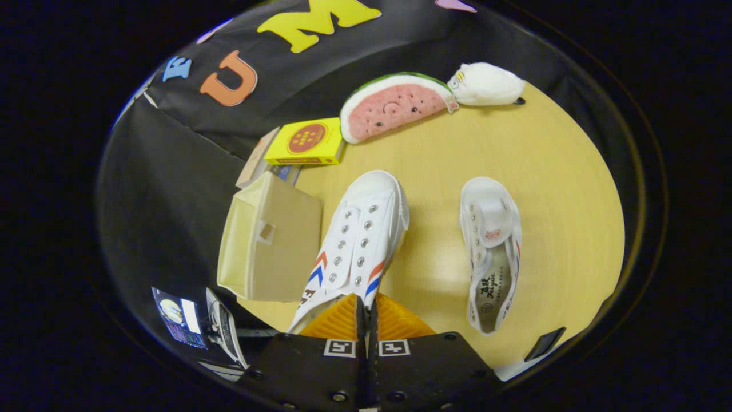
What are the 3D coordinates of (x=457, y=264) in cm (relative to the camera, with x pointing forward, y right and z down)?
(24.1, 12.8, 9.1)

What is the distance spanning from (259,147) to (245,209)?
1.258ft

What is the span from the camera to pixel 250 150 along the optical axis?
2.752 feet

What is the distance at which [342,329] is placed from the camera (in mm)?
84

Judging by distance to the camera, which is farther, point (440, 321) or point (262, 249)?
point (262, 249)

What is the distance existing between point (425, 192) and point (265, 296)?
34.4 centimetres

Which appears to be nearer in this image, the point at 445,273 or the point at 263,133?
the point at 445,273

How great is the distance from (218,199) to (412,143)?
104.8 cm

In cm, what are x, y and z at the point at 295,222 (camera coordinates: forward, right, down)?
(33.2, -14.6, 2.8)

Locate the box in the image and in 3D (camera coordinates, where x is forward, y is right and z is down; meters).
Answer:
(271, 240), at (0.275, -0.168, 0.058)

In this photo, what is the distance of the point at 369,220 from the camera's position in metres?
0.159

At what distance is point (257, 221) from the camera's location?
0.850ft

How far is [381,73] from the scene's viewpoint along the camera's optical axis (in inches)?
18.98

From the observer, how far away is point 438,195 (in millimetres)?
303

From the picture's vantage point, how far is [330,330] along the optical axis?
0.082 metres

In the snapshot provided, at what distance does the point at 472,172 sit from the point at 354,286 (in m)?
0.288

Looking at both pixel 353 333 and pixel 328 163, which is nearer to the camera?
pixel 353 333

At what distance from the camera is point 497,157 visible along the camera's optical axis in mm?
272
